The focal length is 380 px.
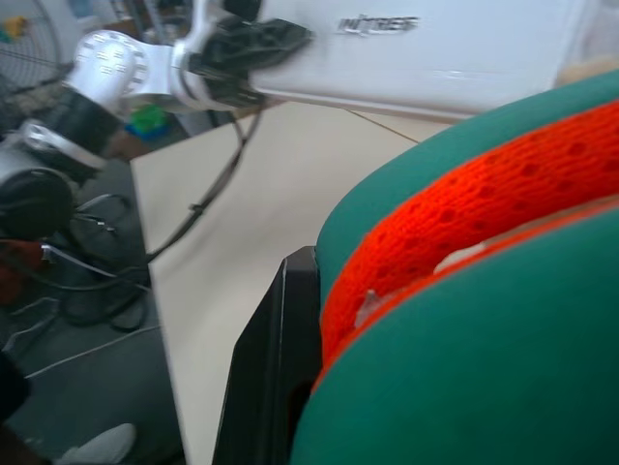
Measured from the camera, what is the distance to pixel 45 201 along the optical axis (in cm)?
29.4

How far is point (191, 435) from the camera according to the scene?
25.6 centimetres

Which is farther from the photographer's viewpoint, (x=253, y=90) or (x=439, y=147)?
(x=253, y=90)

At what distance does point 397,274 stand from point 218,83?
10.18 inches

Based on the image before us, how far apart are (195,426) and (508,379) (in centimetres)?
26.2

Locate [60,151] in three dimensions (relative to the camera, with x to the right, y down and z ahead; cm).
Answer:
(-19.4, -6.4, 30.0)

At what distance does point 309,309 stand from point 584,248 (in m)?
0.041

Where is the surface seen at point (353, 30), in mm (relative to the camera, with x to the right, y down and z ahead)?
(27, -111, 210)

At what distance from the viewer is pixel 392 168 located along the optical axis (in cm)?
7.7

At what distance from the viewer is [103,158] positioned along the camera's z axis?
12.78 inches

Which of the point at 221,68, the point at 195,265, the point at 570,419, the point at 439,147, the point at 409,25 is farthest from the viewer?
the point at 195,265

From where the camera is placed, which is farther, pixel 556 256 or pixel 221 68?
pixel 221 68

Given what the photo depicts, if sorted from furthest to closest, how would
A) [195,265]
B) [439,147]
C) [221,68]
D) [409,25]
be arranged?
[195,265]
[221,68]
[409,25]
[439,147]

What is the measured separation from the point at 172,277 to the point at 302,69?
25.4 centimetres

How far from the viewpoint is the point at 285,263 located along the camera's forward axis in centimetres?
7.9

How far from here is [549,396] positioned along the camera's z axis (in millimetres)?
47

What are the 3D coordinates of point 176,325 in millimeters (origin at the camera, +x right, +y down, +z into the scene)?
(-114, 84, 338)

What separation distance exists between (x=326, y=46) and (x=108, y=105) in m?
0.190

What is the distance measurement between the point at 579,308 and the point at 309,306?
0.039m

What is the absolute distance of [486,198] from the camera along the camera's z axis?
0.196 ft

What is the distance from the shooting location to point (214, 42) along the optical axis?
0.850 feet

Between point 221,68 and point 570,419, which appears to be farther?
point 221,68

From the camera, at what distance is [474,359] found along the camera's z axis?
0.050 metres
